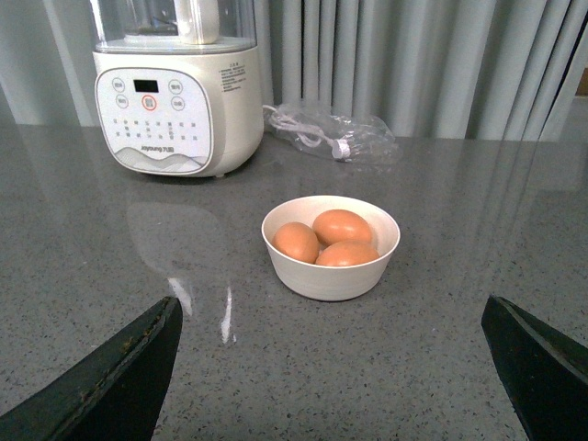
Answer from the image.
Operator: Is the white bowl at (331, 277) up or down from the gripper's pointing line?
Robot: down
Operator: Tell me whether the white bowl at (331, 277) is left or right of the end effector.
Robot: right
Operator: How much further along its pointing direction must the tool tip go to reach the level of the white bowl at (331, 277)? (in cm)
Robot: 14.4 centimetres
